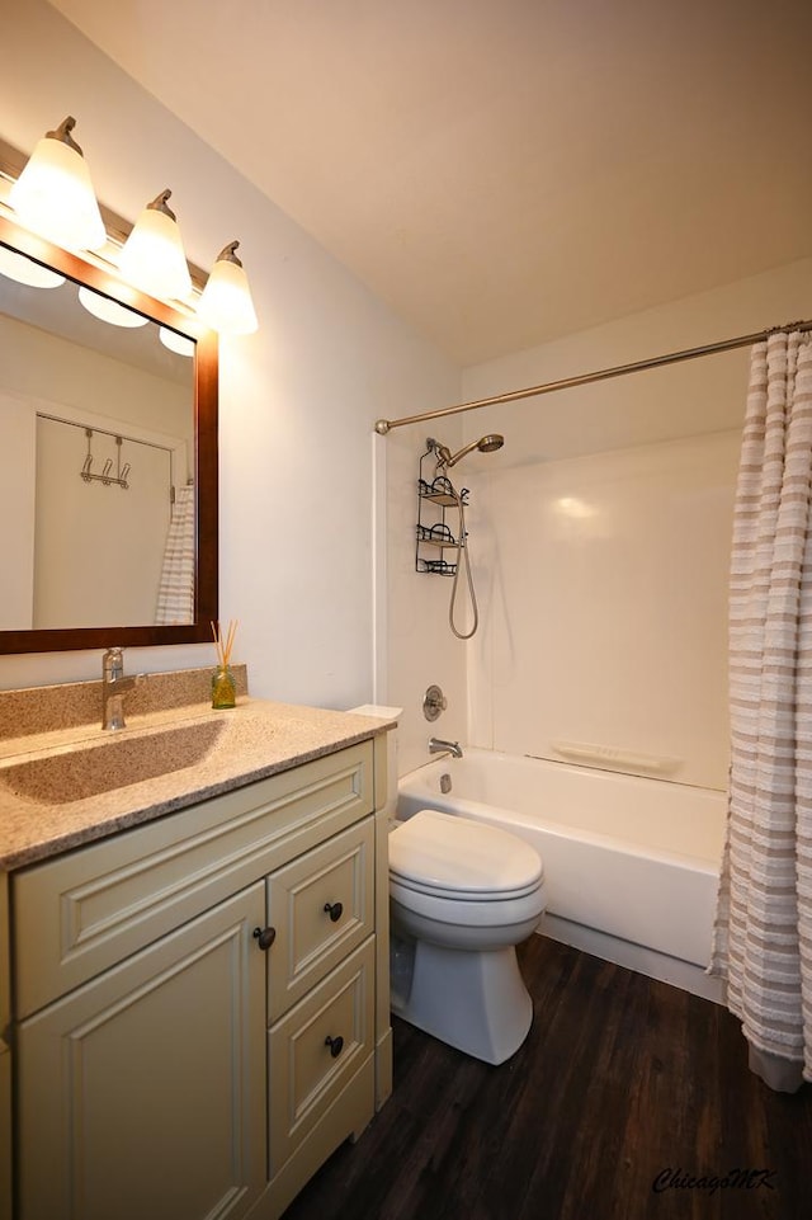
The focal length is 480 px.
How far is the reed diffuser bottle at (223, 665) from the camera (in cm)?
124.0
